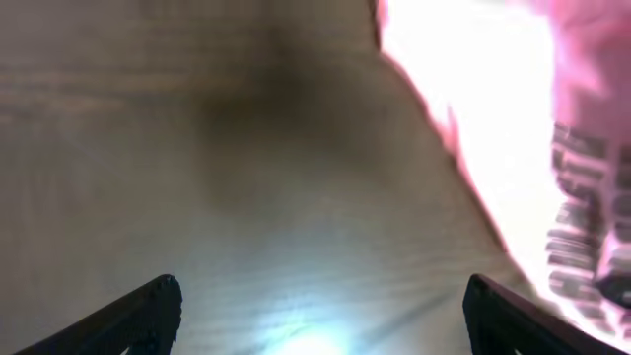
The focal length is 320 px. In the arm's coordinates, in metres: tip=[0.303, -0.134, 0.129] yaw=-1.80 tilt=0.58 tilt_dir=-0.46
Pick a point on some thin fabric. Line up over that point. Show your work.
Thin fabric: pixel (516, 67)
Spot straight below the gripper: (287, 245)
Offset right in the image ≈ 0.188 m
Offset up in the image ≈ 0.146 m
Image right, in the arm's axes = (cos(yaw), sin(yaw)) = (cos(-1.80), sin(-1.80)) = (-0.227, -0.974)
Image up, in the arm's axes = (-sin(yaw), cos(yaw)) = (0.974, -0.227)
Move = offset right × image right + offset up × image up = 0.188 × (-0.227, -0.974) + 0.146 × (0.974, -0.227) = (0.100, -0.216) m
Target = tip + move = (0.303, -0.134) + (0.100, -0.216) = (0.403, -0.350) m
Distance to move = √(0.100² + (-0.216)²) = 0.238 m
Lined up already (within 0.02 m)? 0.238 ≥ 0.02, so no
